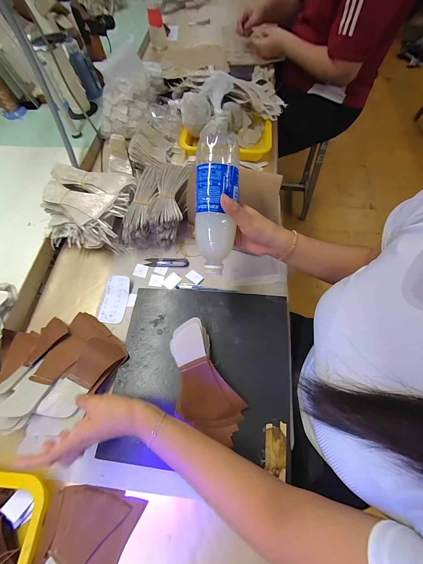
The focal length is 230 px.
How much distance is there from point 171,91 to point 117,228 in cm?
56.3

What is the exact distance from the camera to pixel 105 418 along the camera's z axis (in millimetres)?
295

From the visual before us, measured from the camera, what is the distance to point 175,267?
530 millimetres

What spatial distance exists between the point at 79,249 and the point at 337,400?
574mm

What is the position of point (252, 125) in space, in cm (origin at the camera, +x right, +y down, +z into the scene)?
(12.3, -47.2, 72.9)

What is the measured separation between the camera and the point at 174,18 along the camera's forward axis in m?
1.090

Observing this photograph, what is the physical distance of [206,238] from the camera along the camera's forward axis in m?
0.373

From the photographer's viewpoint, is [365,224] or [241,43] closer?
[241,43]

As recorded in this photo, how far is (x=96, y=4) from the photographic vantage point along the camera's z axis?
1032 mm

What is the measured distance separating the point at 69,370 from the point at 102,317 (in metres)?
0.116

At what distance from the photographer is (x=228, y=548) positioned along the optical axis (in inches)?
12.68

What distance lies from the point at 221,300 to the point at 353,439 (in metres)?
0.306

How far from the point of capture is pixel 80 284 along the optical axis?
530mm

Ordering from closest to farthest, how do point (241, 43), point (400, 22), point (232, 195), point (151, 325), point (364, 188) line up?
1. point (232, 195)
2. point (151, 325)
3. point (400, 22)
4. point (241, 43)
5. point (364, 188)

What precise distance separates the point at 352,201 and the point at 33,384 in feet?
6.389

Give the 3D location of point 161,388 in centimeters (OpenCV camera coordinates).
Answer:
(-8.7, 18.7, 40.1)

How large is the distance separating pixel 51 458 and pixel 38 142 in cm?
100.6

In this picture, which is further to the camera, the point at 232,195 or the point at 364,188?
the point at 364,188

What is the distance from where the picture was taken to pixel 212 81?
2.145 feet

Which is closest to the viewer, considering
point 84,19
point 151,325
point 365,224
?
point 151,325

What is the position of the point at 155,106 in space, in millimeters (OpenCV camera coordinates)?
(-162, -498, 688)

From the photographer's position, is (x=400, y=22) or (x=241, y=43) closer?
(x=400, y=22)

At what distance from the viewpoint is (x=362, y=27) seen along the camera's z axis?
72.8 cm
